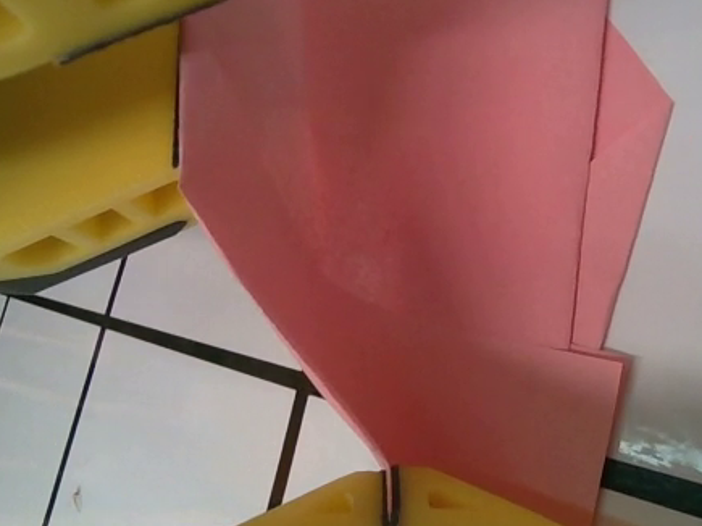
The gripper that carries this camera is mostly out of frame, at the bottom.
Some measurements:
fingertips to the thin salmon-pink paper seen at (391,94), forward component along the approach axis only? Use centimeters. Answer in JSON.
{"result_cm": 6.3}
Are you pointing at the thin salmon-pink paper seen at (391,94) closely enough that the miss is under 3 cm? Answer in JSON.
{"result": false}
